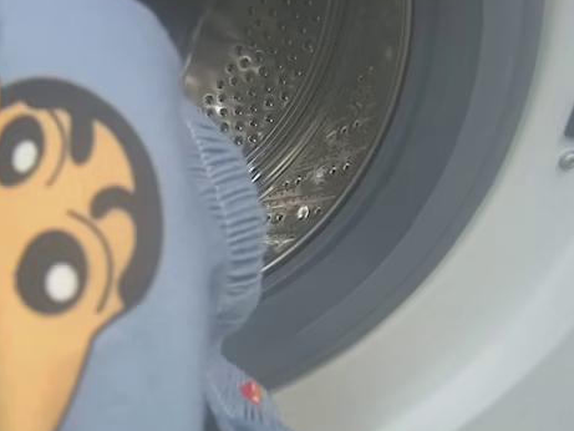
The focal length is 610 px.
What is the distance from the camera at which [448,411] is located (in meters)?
0.356

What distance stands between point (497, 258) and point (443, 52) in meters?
0.108

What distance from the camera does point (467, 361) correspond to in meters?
0.354

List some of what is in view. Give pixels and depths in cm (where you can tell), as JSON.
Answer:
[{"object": "grey gasket", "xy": [461, 162], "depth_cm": 29.8}, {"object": "drum", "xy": [311, 37]}]

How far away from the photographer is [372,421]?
14.11 inches

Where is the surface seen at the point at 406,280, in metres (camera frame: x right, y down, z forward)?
(0.057, 0.033, 0.320)

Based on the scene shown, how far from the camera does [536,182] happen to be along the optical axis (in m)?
0.319

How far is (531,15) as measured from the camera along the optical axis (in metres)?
0.281

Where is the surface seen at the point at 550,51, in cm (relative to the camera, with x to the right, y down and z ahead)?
(10.7, -6.8, 29.2)

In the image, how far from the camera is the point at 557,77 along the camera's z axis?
0.297 metres

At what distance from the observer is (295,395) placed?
0.340 m

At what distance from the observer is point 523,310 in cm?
34.7
